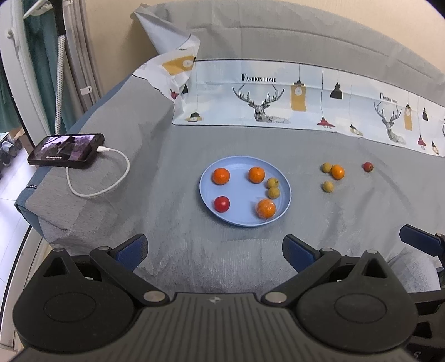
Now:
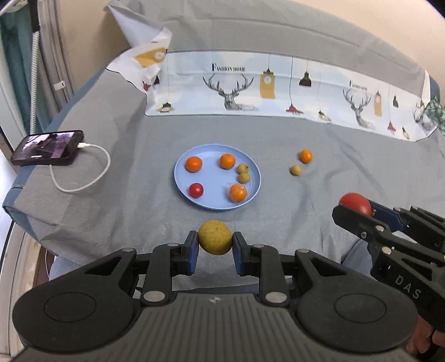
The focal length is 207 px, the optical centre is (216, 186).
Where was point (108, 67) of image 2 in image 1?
[134, 73]
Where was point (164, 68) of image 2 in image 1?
[193, 76]
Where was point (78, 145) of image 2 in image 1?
[98, 149]
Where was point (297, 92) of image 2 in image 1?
[328, 104]
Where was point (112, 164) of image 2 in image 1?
[133, 171]
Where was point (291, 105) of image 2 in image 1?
[322, 118]
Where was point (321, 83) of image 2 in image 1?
[352, 95]
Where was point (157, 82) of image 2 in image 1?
[186, 91]
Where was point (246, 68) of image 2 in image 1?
[276, 79]
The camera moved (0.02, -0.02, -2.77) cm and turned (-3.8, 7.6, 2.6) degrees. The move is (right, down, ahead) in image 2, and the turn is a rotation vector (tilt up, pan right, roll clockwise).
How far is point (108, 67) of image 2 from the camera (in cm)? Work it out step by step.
In image 1: (134, 73)
Lens distortion: too large to triangulate
Estimated depth: about 46.9 cm
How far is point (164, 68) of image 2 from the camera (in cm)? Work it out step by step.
In image 1: (193, 76)
Lens distortion: too large to triangulate
Estimated depth: about 65.5 cm
